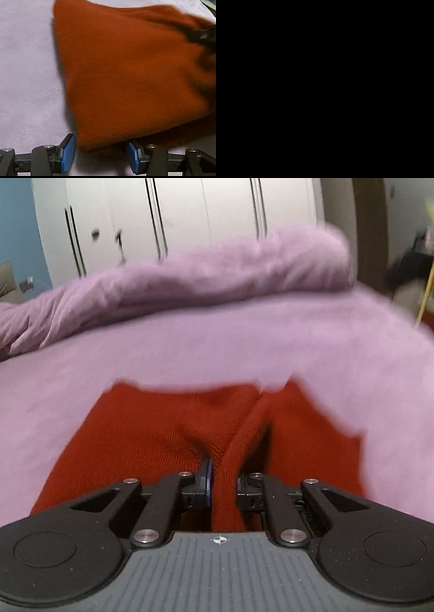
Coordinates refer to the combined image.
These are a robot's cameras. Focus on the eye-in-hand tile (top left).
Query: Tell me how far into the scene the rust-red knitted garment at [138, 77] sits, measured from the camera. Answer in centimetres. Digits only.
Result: 15.6
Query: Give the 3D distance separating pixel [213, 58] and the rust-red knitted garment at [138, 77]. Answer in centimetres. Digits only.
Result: 9.0
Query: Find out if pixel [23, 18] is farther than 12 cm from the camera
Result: yes
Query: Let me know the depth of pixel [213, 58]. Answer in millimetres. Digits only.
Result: 173
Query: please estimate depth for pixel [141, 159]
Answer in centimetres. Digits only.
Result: 9.9
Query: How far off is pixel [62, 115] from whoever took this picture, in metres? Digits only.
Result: 0.177
